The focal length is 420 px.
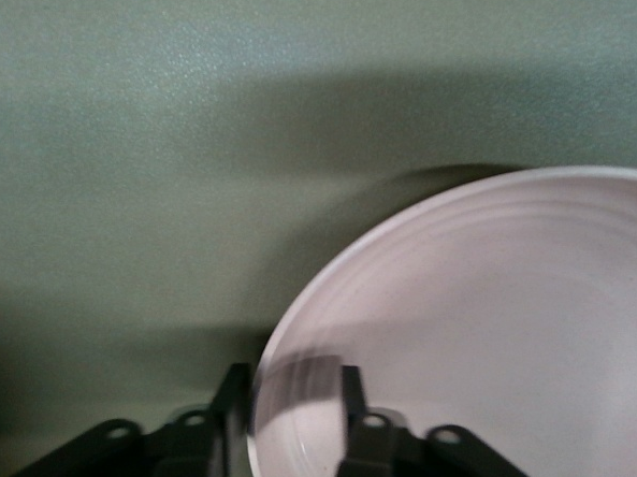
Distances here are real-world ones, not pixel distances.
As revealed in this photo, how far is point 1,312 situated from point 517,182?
0.193 meters

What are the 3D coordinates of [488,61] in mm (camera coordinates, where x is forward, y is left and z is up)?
(129, -53, 55)

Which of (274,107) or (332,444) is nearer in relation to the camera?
(274,107)

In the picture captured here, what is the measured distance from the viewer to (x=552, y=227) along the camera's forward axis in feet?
0.467

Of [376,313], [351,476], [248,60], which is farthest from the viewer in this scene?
[376,313]

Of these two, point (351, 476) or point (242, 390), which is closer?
point (351, 476)

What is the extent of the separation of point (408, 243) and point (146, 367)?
0.115 m

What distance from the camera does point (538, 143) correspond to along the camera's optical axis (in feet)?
0.447

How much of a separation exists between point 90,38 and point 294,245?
9.3 cm

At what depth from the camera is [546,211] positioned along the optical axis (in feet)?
0.458

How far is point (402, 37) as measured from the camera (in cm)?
12.8

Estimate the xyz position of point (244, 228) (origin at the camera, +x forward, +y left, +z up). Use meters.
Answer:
(0.148, 0.026, 0.004)

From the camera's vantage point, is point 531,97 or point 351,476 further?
point 531,97

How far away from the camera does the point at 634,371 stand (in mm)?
158

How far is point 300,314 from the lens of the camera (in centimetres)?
13.5

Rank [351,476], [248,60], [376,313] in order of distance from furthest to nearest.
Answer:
[376,313] > [248,60] > [351,476]

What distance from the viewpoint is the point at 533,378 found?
161 mm

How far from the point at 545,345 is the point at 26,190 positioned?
0.198 m

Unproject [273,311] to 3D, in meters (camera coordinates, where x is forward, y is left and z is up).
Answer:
(0.158, 0.017, -0.028)

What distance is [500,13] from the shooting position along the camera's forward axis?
0.125 m

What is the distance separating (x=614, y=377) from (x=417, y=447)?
0.330 ft

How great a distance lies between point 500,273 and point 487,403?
0.056 meters

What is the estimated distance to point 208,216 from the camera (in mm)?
147
